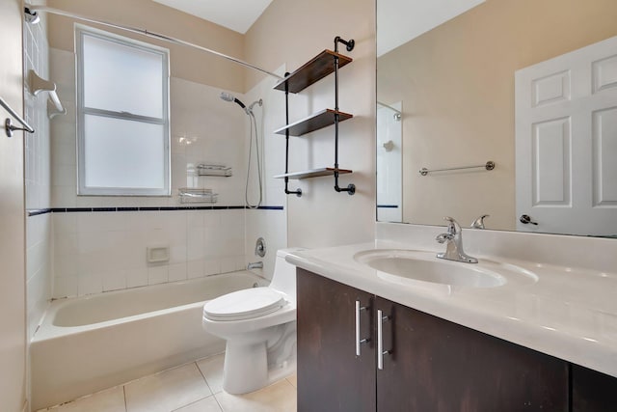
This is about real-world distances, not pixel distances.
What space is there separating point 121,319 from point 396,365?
1595mm

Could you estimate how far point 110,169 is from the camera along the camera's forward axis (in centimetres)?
215

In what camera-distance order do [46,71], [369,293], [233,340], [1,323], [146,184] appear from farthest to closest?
[146,184], [46,71], [233,340], [1,323], [369,293]

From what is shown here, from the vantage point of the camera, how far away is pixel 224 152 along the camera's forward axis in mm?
2586

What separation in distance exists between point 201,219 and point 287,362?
1.40 metres

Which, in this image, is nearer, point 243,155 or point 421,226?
point 421,226

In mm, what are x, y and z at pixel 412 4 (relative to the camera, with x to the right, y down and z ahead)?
(484, -942, 1312)

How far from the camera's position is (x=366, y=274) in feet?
2.53

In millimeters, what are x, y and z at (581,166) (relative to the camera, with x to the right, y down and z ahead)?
(824, -119, 846)

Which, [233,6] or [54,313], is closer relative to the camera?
[54,313]

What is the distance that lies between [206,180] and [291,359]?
5.30 ft

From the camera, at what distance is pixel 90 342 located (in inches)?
58.4

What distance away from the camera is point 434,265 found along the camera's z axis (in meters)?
1.01

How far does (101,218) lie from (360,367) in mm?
2118

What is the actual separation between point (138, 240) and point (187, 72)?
1.46 metres

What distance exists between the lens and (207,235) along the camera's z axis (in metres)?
2.51

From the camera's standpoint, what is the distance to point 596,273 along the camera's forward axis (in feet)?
2.52

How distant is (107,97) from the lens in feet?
7.07

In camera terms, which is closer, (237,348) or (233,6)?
(237,348)

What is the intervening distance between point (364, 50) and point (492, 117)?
78 centimetres

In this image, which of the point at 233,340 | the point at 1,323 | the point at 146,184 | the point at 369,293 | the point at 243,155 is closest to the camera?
the point at 369,293

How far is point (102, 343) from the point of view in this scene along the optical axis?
1.52 metres

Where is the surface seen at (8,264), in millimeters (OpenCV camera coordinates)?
(-1101, 216, 1029)
